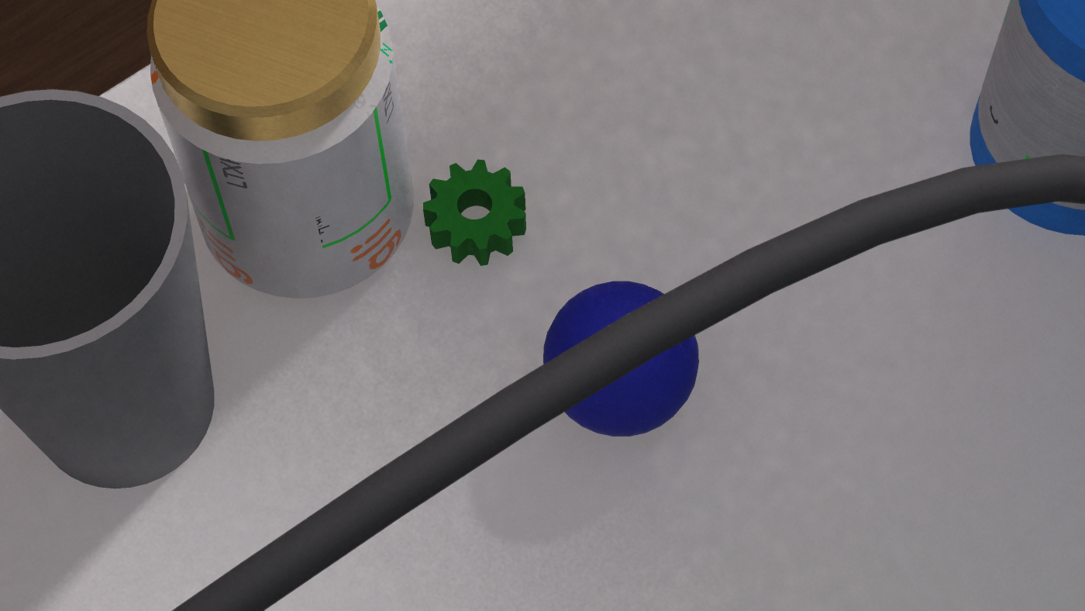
The distance separating the gear at (483, 229) and the surface at (151, 36) is roughly 12 cm.
Looking through the camera, the jar at (286, 136) is about 51 cm away.
The real-world distance between the cup at (80, 272) and the jar at (286, 136) is approximately 8 cm.
The distance from the camera to the cup at (80, 272) is 56 cm.
In the comparison between the surface at (151, 36) and the gear at (483, 229), the closer to the camera is the surface at (151, 36).
The surface at (219, 233) sits 56 cm from the camera.
In this photo, of the surface at (618, 364) and the surface at (628, 303), the one closer to the camera is the surface at (618, 364).
